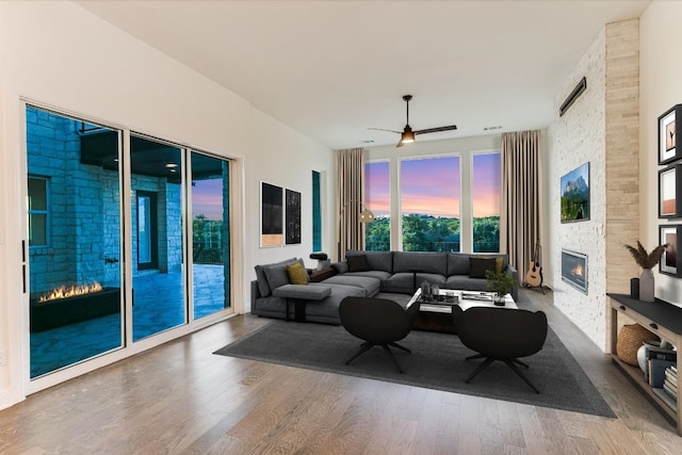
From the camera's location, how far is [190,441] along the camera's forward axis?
2.13 meters

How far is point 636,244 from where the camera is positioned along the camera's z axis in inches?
134

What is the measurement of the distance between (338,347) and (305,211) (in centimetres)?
417

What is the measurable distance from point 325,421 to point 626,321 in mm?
3203

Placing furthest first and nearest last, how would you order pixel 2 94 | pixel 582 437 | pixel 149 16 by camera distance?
pixel 149 16, pixel 2 94, pixel 582 437

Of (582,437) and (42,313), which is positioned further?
(42,313)

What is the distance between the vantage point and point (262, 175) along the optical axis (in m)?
5.96

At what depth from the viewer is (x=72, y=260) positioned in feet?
10.4

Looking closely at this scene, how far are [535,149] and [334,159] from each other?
4.63 meters

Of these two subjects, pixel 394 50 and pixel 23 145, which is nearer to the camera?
pixel 23 145

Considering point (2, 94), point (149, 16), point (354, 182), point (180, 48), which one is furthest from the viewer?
point (354, 182)

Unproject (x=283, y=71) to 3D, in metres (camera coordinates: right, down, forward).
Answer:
(-0.74, -2.02, 4.43)

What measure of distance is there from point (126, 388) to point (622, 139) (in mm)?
5190

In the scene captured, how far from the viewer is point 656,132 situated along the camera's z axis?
10.1ft

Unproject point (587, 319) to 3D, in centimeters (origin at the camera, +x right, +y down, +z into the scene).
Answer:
(291, 108, 402)

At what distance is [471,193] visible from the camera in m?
7.85

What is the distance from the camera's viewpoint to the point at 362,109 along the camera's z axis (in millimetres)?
5832

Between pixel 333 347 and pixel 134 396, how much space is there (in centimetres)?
187

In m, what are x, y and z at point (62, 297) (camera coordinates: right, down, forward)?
(-2.54, 0.64, 3.10)

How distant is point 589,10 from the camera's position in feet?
10.6

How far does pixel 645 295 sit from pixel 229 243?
16.5 ft

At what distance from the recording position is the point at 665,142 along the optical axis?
2.91m

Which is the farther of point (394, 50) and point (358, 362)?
point (394, 50)
